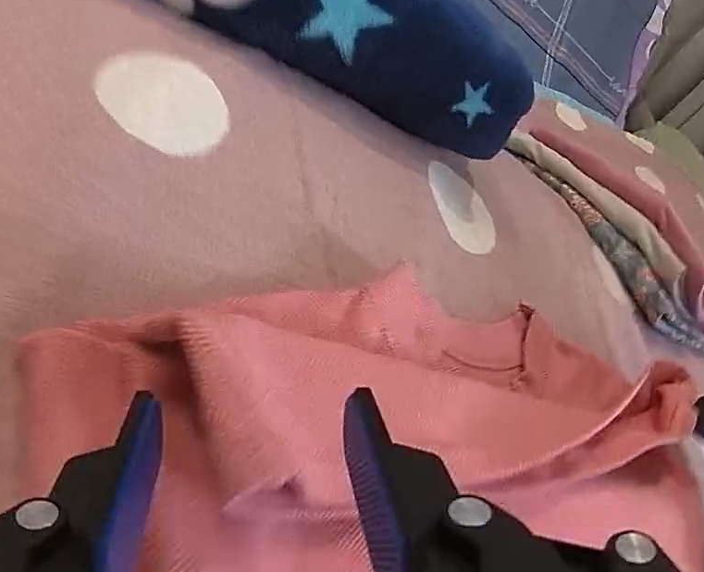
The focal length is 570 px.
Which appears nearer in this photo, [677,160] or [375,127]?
[375,127]

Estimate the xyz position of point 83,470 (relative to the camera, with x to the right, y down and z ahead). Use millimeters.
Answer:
(-44, 32, 85)

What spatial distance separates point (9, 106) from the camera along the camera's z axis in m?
0.191

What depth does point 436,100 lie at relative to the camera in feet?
1.094

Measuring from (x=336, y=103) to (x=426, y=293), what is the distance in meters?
0.140

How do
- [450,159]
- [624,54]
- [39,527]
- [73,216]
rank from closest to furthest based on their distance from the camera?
[39,527]
[73,216]
[450,159]
[624,54]

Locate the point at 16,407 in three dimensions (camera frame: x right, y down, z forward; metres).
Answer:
(-0.092, 0.035, 0.136)

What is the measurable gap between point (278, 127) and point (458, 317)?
0.136 metres

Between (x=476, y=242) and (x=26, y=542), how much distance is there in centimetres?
31.7

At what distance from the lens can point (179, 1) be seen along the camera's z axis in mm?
305

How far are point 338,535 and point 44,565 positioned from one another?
122 millimetres

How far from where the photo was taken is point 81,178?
0.194m

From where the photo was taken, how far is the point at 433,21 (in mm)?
313

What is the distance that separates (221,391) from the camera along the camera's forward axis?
14.8cm

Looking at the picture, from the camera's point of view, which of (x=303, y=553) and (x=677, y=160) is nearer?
(x=303, y=553)

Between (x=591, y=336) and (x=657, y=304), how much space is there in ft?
0.392

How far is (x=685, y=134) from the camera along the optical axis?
134.8 centimetres

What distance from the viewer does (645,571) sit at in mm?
68

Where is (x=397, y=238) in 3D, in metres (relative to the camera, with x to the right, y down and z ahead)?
(0.024, -0.024, 0.294)

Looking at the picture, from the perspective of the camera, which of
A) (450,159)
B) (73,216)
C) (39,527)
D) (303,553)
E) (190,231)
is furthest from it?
(450,159)

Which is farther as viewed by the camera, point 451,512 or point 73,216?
point 73,216

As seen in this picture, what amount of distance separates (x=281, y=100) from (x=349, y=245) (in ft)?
0.332

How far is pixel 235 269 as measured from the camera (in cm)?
21.4
